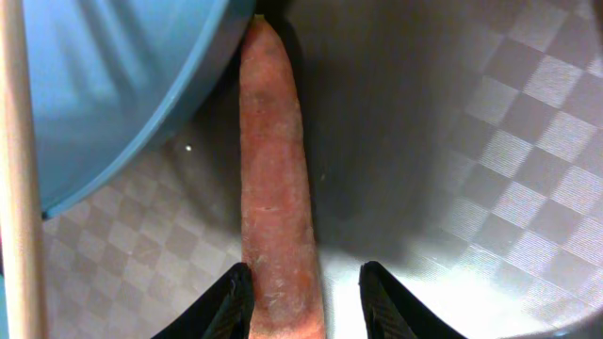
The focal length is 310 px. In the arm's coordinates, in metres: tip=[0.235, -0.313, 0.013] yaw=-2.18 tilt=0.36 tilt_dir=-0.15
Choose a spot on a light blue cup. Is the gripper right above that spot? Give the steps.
Light blue cup: pixel (130, 56)
Going straight down, the gripper lands at: (300, 277)
Gap right in the image ~ -0.069 m
Gap up in the image ~ 0.073 m
Image right, in the arm's axes = (cos(yaw), sin(yaw)) = (cos(-2.18), sin(-2.18)) = (-0.572, -0.820)
Image up, in the arm's axes = (-sin(yaw), cos(yaw)) = (0.820, -0.572)
Move = gap right * image right + gap up * image up = -0.069 * (-0.572, -0.820) + 0.073 * (0.820, -0.572) = (0.099, 0.015) m
Goal = tip + move = (0.235, -0.313) + (0.099, 0.015) = (0.334, -0.298) m
Distance to move = sqrt(0.099**2 + 0.015**2) = 0.100 m
Lined up (within 0.02 m)? 0.100 >= 0.02, so no
